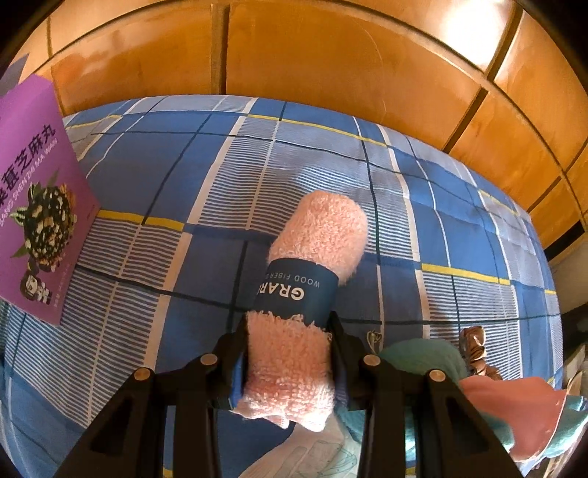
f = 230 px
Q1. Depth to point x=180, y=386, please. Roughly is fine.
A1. Approximately 6 centimetres.

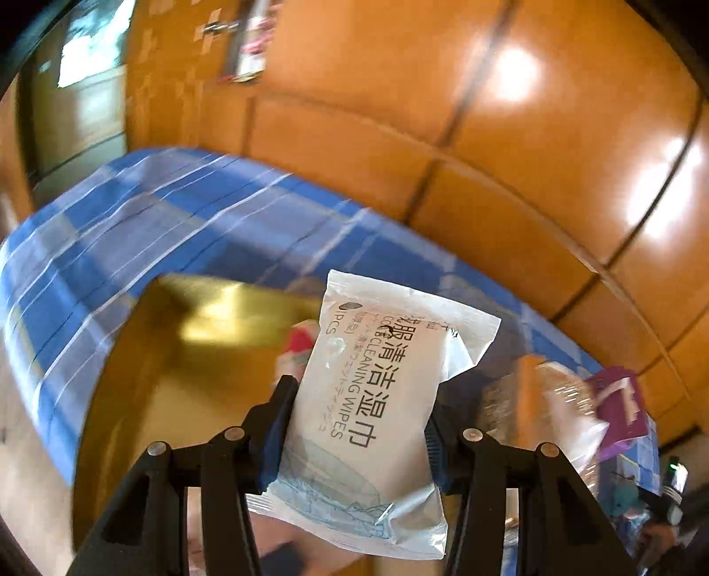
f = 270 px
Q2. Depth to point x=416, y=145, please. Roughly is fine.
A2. Approximately 37 centimetres.

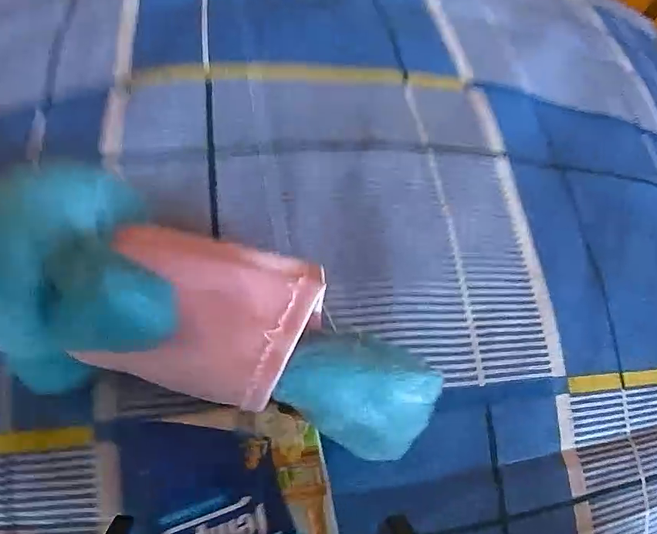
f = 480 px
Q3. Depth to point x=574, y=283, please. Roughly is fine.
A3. Approximately 19 centimetres.

